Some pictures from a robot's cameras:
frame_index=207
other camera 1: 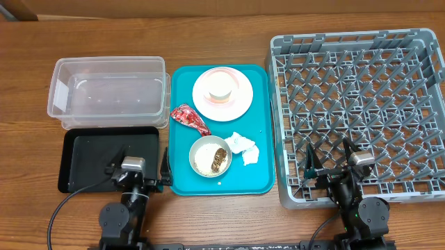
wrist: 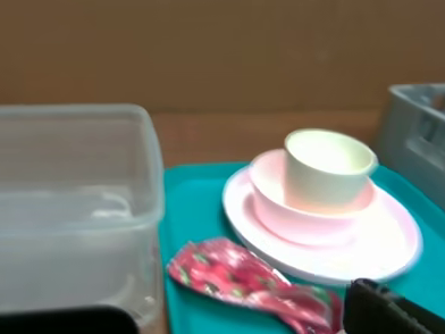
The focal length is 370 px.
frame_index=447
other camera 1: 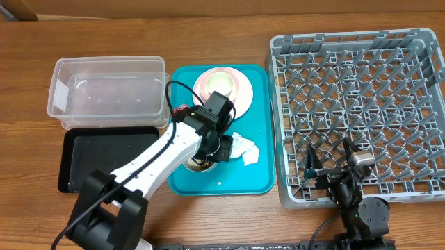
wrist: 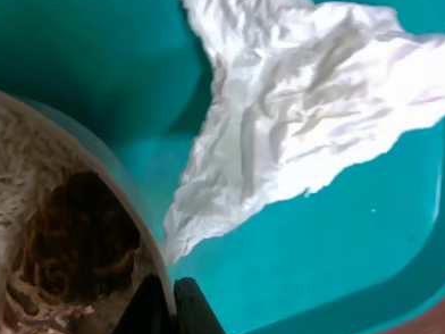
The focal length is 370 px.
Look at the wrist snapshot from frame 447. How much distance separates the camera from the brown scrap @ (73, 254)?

0.106 meters

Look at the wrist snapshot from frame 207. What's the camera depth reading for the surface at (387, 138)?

0.510 meters

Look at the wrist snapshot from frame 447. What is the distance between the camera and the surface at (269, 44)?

0.114 meters

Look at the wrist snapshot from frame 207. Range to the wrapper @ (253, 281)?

0.299 meters

